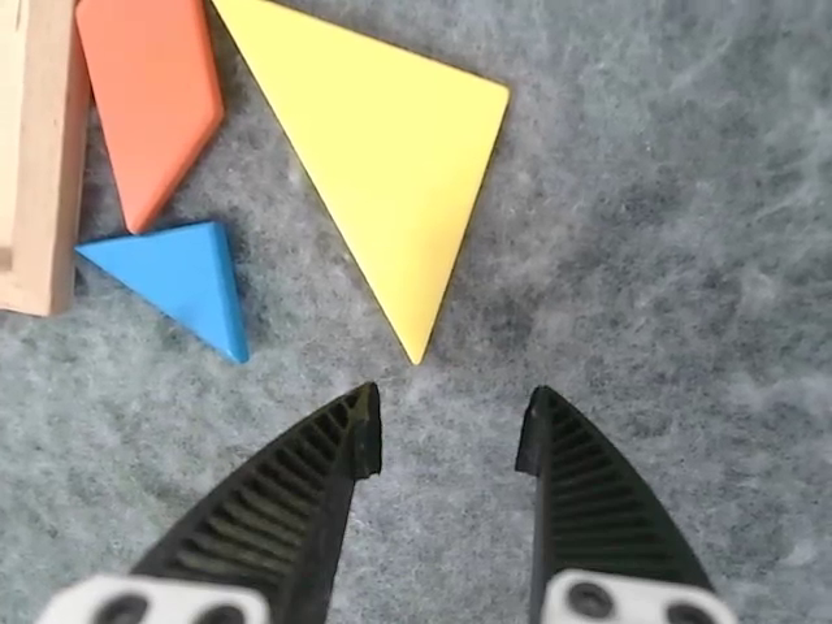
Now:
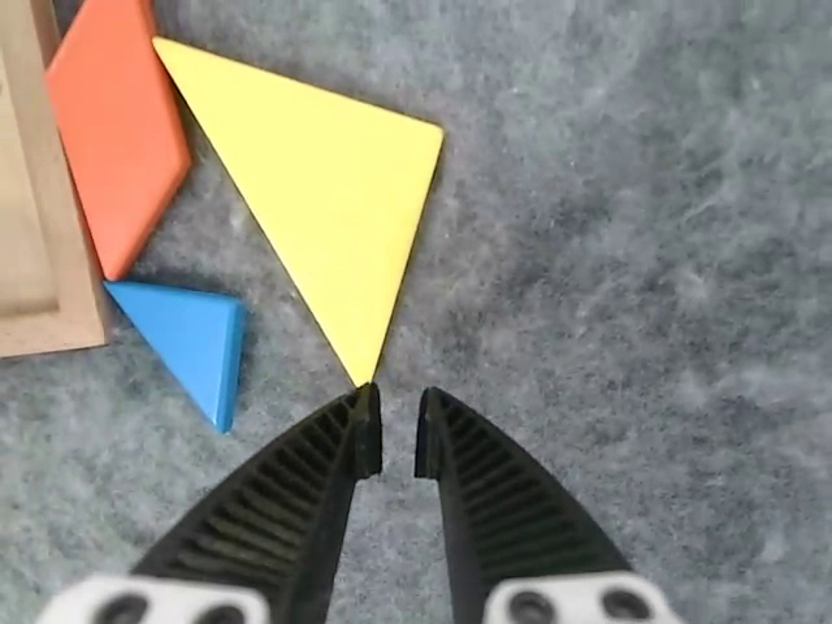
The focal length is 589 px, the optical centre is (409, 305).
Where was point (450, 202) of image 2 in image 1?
[520, 176]
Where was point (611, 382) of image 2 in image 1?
[660, 376]
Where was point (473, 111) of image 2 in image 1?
[556, 83]
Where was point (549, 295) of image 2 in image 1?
[609, 282]
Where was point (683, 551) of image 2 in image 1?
[706, 548]
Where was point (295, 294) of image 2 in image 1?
[348, 257]
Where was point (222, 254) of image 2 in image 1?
[278, 208]
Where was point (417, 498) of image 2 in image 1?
[450, 474]
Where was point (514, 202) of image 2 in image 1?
[584, 182]
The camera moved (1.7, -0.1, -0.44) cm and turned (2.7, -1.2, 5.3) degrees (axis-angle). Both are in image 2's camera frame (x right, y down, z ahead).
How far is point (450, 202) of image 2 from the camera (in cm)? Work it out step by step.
Same point in image 1: (520, 176)
Lens distortion: small
With the camera's turn undone = (520, 176) rotated by (-2.7, 1.2, -5.3) degrees = (521, 194)
Disparity in x = 521 - 450 = 71 px
Pixels from centre = 521 - 409 = 112 px
Depth = (focal length · move right - pixels from centre · move ahead) / disparity = (589 · 1.7 - 112 · (-0.44)) / 71 = (1001.3 - (-49.28)) / 71 = 1050.58 / 71 = 14.8 cm
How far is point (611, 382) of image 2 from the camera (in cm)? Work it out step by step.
Same point in image 1: (660, 376)
Lens distortion: small
With the camera's turn undone = (660, 376) rotated by (-2.7, 1.2, -5.3) degrees = (683, 381)
Disparity in x = 683 - 611 = 72 px
Pixels from centre = 683 - 409 = 274 px
Depth = (focal length · move right - pixels from centre · move ahead) / disparity = (589 · 1.7 - 274 · (-0.44)) / 72 = (1001.3 - (-120.56)) / 72 = 1121.86 / 72 = 15.6 cm
